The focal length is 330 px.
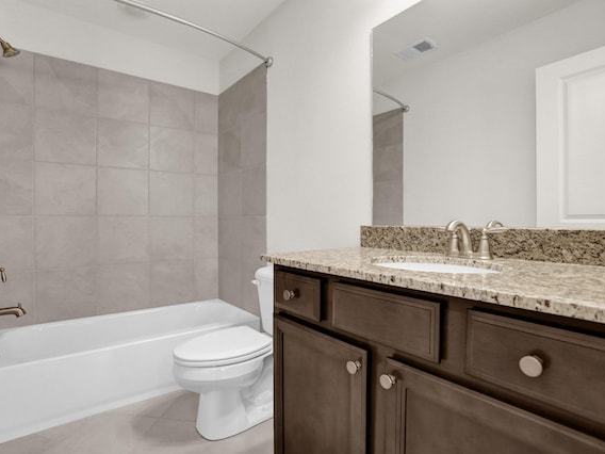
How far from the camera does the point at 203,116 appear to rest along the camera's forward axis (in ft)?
9.25

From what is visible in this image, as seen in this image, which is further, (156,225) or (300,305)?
(156,225)

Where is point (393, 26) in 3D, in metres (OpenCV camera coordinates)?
(0.39, -0.86, 1.42)

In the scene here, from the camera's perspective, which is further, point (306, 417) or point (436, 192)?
point (436, 192)

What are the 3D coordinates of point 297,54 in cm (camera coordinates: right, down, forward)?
(-3, -102, 196)

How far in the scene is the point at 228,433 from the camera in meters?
1.66

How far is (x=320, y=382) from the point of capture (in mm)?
979

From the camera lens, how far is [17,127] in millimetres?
2099

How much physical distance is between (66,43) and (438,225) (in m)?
2.64

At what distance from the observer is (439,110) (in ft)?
4.28

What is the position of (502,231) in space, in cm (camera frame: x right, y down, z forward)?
(65, 2, 107)

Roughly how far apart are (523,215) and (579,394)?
2.26 ft

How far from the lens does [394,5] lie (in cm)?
142

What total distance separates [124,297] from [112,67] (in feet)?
5.52

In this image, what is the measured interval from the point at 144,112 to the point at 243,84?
2.57ft

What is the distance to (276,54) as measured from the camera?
2150 mm

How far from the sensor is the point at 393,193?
1.46 m

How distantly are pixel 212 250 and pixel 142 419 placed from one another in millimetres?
1379

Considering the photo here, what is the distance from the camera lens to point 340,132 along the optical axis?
168cm

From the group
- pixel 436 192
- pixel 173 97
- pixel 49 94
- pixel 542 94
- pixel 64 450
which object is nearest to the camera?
pixel 542 94

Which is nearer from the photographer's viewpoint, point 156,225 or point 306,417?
point 306,417

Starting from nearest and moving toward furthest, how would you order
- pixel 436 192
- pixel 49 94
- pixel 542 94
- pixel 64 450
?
pixel 542 94 < pixel 436 192 < pixel 64 450 < pixel 49 94

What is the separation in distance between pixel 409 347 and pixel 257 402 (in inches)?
55.9
